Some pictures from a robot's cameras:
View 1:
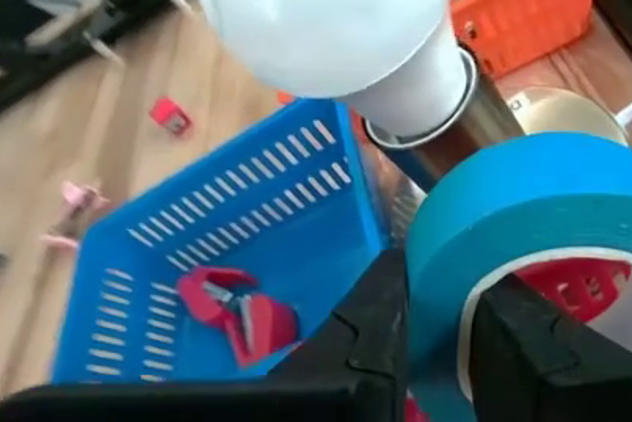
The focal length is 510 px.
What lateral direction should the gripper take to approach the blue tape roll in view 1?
right
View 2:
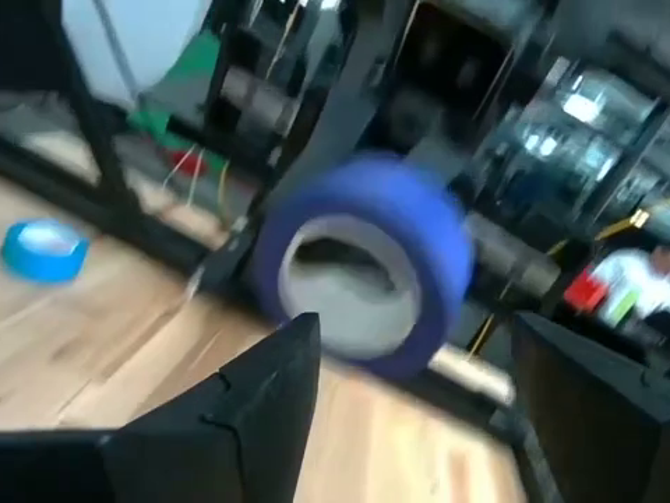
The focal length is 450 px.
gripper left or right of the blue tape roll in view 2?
right
